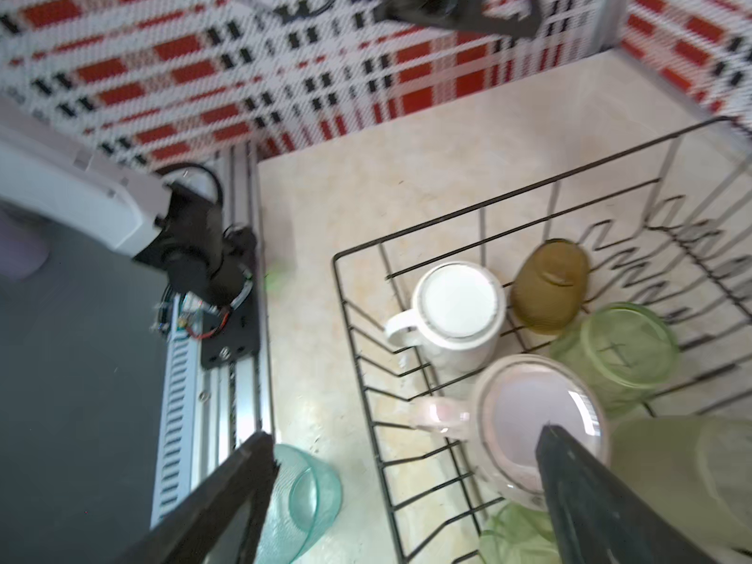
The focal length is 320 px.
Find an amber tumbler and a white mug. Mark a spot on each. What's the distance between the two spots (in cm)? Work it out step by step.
Amber tumbler: pixel (548, 290), depth ≈ 28.7 cm
White mug: pixel (454, 318), depth ≈ 27.5 cm
Offset across the image ≈ 9.0 cm
Depth offset = 28.7 − 27.5 = 1.2 cm
Total distance = √(offset across the image² + depth offset²) = √(9.0² + 1.2²) = 9.1 cm
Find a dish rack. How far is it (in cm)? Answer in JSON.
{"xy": [715, 238], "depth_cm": 39.6}
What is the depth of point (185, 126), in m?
0.559
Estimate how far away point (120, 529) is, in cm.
31.8
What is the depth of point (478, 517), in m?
0.290
